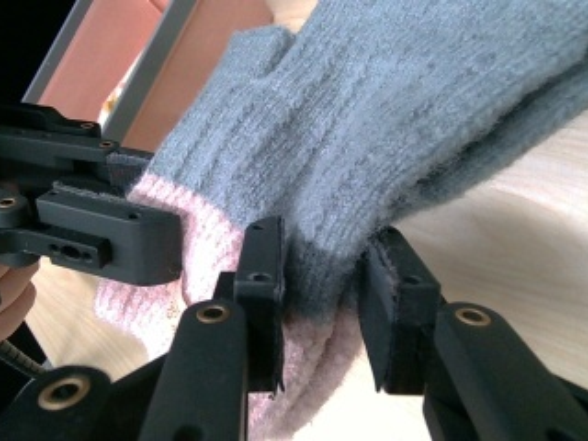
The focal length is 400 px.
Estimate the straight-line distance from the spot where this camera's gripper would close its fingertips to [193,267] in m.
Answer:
0.042

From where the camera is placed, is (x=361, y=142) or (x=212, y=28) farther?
(x=212, y=28)

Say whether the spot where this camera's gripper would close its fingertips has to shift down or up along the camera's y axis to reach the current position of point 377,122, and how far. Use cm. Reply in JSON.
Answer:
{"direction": "up", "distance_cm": 2.9}

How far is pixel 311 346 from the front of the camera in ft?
0.311

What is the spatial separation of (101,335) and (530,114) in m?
0.351

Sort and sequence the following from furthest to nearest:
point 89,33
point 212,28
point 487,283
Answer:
point 89,33 > point 212,28 > point 487,283

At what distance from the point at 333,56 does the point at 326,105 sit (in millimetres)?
16

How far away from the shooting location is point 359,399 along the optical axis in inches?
7.88

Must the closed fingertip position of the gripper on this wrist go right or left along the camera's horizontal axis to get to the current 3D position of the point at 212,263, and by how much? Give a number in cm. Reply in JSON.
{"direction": "left", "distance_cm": 2.9}

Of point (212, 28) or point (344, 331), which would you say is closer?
point (344, 331)

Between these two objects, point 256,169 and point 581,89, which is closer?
point 581,89

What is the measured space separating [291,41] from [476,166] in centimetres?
7.6

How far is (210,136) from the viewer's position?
0.378ft

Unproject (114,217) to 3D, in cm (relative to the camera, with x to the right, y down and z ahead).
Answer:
(-5.1, -0.1, 11.1)

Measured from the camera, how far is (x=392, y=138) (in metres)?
0.089

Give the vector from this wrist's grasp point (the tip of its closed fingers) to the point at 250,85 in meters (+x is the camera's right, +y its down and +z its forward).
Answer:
(-0.018, -0.049, 0.011)

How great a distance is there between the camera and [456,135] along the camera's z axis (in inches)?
3.28

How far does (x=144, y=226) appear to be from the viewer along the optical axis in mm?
111

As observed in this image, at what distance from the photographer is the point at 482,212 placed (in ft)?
0.651

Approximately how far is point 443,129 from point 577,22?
3.0 cm

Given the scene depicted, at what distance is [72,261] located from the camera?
11.7cm

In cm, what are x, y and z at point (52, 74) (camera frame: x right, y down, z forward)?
(-23.9, -14.5, 38.4)

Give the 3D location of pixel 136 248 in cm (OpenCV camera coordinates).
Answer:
(-4.5, 0.8, 11.3)

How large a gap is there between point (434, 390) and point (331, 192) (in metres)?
0.046

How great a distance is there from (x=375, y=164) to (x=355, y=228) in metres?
0.015

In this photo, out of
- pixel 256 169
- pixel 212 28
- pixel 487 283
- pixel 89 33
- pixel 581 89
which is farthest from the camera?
pixel 89 33

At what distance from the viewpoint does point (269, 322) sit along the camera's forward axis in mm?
72
